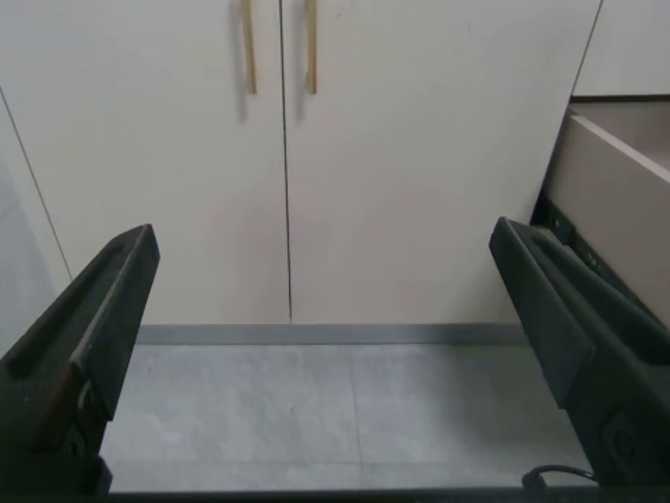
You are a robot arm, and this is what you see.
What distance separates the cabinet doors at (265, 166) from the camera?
The range from the camera to the cabinet doors at (265, 166) is 70.2 cm.
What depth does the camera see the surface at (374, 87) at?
The surface at (374, 87) has a depth from the camera of 64.3 cm.
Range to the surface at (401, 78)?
Seen from the camera, the surface at (401, 78) lies at a depth of 63.8 cm.
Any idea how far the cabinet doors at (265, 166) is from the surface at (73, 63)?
Taking depth into account, the cabinet doors at (265, 166) and the surface at (73, 63) are 30.1 cm apart.
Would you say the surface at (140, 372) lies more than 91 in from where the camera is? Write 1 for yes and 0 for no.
0
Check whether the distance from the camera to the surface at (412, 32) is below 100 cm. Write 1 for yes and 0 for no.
1
